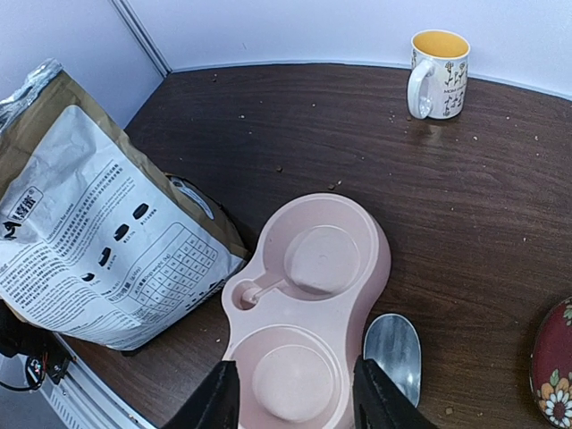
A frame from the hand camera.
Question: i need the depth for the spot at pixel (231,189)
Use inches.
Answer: 18.6

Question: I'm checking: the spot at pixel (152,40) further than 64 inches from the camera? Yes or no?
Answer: No

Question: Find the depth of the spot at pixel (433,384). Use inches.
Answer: 10.3

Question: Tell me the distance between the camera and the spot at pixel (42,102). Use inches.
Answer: 6.3

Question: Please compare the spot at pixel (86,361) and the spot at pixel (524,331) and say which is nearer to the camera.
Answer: spot at pixel (524,331)

